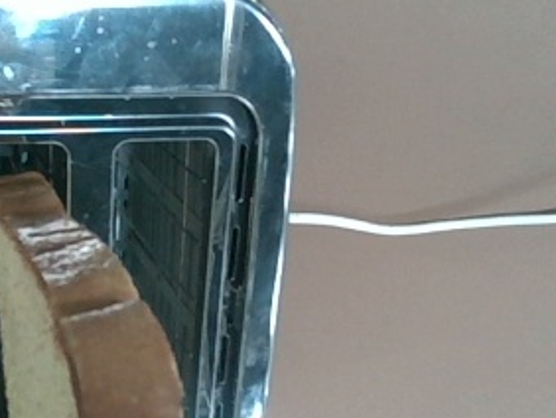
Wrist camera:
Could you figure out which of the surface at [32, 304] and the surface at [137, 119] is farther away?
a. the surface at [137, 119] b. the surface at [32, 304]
a
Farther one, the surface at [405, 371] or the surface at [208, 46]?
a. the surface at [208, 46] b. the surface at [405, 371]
b
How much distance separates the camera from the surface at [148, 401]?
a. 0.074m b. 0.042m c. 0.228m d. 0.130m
d
